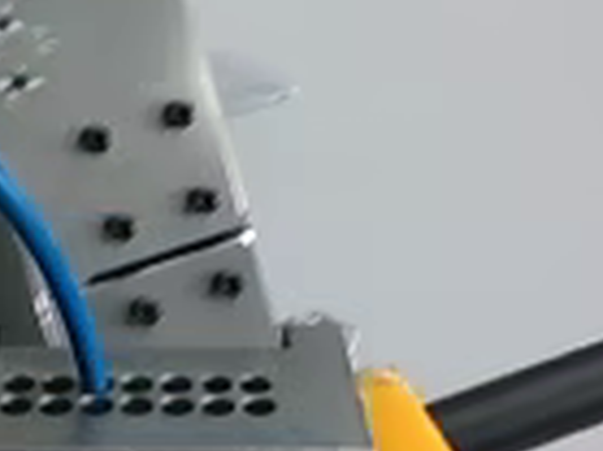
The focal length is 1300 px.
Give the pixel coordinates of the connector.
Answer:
[136,392]

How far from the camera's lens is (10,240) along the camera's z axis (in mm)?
413

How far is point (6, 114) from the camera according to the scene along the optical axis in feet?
1.362

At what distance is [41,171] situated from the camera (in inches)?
16.55

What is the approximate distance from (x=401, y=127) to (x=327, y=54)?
4.0cm

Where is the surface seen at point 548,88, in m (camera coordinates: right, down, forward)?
(0.092, -0.051, 0.508)

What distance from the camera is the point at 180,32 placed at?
431 millimetres

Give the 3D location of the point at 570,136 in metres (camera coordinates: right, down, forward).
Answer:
(0.100, -0.034, 0.514)

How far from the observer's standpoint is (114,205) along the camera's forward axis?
1.407ft

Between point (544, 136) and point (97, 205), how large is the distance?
0.181 meters

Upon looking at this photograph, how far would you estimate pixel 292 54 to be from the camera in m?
0.474

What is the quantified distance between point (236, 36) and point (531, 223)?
0.137 meters

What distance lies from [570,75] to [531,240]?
64 millimetres

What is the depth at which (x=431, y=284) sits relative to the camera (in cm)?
50.5

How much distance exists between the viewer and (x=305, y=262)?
1.598 feet

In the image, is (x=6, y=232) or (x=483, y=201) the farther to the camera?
(x=483, y=201)
